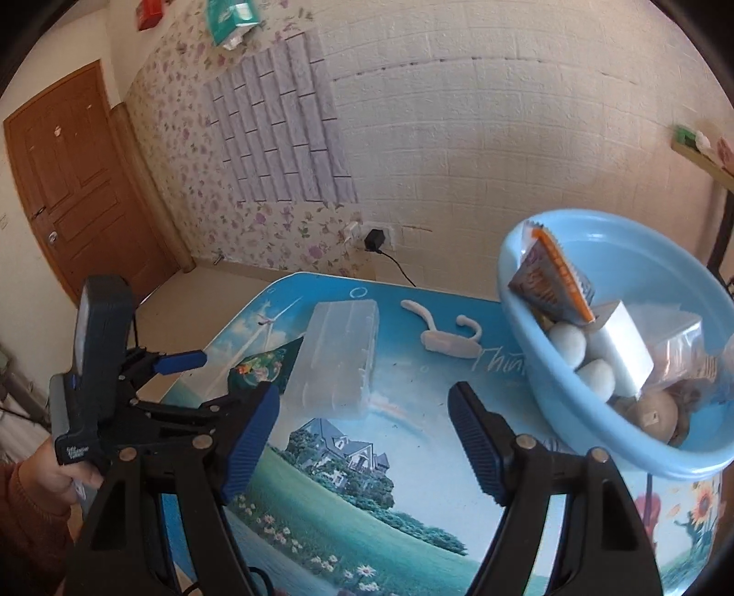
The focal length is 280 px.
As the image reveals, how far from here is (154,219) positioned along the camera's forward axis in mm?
1576

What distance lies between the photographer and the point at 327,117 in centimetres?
67.2

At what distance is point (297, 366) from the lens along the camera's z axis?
21.2cm

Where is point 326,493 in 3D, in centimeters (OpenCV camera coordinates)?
(-2.5, 12.5, 15.9)

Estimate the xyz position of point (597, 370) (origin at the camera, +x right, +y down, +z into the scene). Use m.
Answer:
(0.109, 0.029, 0.095)

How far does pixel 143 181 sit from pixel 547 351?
2239mm

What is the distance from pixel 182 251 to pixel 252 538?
2.12 m

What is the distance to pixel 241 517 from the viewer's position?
0.15m

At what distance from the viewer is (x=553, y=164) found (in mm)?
469

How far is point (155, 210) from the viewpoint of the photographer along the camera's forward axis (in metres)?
1.51

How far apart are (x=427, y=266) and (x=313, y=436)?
75.8 centimetres

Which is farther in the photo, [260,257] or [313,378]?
[260,257]

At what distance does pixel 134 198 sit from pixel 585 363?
234.1cm

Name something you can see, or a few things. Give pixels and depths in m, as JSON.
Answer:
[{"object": "blue basin", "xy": [587, 413], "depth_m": 0.079}]

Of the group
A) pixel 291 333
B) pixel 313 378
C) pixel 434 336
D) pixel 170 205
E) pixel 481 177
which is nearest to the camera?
pixel 313 378

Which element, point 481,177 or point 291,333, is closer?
point 291,333

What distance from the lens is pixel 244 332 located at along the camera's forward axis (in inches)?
12.22

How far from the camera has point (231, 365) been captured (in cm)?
27.2
